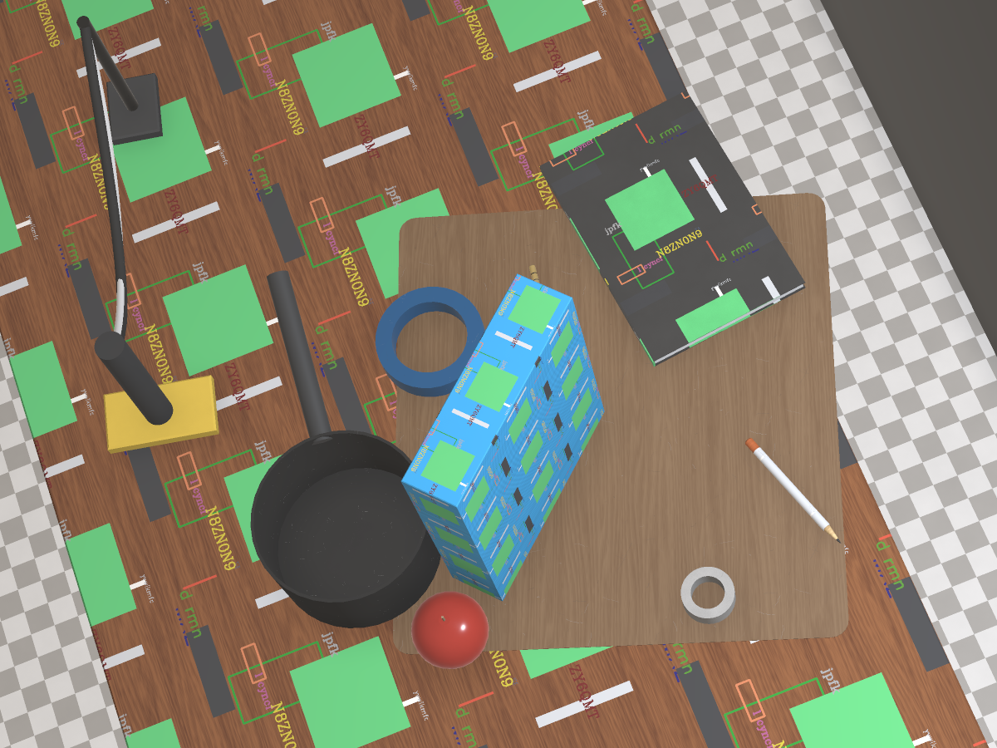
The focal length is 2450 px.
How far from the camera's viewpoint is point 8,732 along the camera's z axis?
9.917 ft

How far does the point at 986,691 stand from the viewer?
2870mm

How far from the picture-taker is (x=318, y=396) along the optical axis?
233.8 cm

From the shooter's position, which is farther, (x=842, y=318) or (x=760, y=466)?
(x=842, y=318)

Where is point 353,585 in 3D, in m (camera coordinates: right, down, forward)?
(-0.140, 0.204, 2.362)

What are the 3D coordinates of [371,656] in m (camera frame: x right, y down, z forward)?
(-0.121, 0.270, 2.337)

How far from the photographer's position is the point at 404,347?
8.046 feet

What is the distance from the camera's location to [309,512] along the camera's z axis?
2.396 metres

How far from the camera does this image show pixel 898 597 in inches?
90.00

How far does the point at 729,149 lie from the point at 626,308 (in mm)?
814

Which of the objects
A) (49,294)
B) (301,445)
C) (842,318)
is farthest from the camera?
(842,318)

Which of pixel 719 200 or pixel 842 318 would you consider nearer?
pixel 719 200

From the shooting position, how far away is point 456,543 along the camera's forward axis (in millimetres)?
2211

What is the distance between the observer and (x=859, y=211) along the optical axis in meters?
3.122

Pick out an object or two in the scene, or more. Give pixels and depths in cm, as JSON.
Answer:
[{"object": "book", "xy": [671, 228], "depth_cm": 244.5}]

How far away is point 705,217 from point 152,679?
27.90 inches

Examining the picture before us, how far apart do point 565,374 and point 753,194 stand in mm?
999

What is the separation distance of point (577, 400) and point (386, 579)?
0.261m
